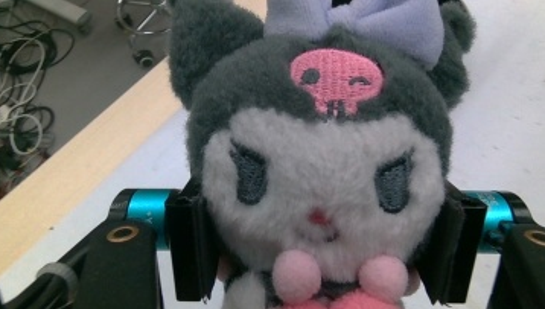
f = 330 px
Pixel (40, 236) and the plush toy at (320, 163): which of them is farther from the lens?
Answer:
pixel (40, 236)
Pixel (230, 165) and pixel (498, 171): which of them is farther from the lens?
Answer:
pixel (498, 171)
Pixel (41, 111) and pixel (388, 43): which of them is farther from the lens?
Answer:
pixel (41, 111)
Guess how far pixel (11, 121) is from the lens. (in mm) A rough figure will do. Digits only.
Answer:
1165
For this image, determine the depth of pixel (37, 99). (in mm) A rough figure will do. Digits only.
Answer:
1215
Roughly how far is the plush toy at (320, 163) from pixel (388, 43) in the actual scene? (in mm) A rough figure will do. Digits only.
Answer:
33
